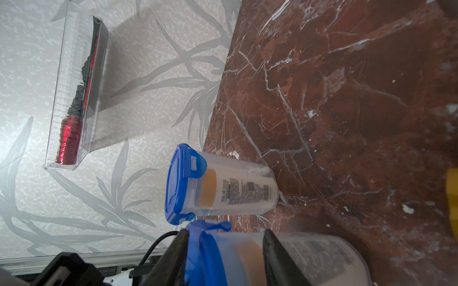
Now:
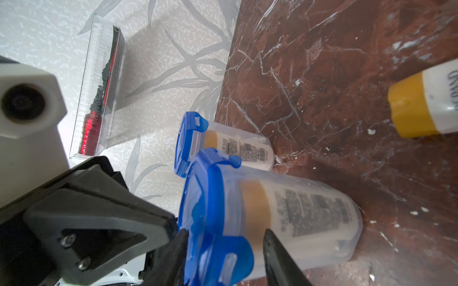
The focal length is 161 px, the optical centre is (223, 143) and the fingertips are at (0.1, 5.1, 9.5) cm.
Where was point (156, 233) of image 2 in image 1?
out of view
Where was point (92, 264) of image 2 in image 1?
out of view
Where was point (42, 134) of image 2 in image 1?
out of view
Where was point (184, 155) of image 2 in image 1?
[177, 206]
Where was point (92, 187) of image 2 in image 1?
out of view
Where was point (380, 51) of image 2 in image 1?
[427, 109]
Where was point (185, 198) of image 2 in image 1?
out of view
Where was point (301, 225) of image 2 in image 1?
out of view
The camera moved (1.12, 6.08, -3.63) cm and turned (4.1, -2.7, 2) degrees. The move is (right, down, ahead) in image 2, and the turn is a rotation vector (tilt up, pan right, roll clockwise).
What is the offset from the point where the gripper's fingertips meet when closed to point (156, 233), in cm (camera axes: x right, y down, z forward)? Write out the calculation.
In image 1: out of view, so can't triangulate
Depth ≈ 10.3 cm
Right of the camera ≈ -4.3 cm
Down from the camera ≈ 5.3 cm
From the fingertips = (right, down, depth) − fingertips = (-4.3, 5.3, 10.3) − (0.1, 5.1, 9.5) = (-4.4, 0.2, 0.8) cm
Between the fingers? maybe
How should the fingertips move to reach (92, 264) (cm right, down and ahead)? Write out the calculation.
In image 1: out of view, so can't triangulate
Depth ≈ 11.2 cm
Right of the camera ≈ -9.1 cm
Down from the camera ≈ 7.9 cm
From the fingertips = (right, down, depth) − fingertips = (-9.1, 7.9, 11.2) − (0.1, 5.1, 9.5) = (-9.2, 2.8, 1.7) cm
Between the fingers? no
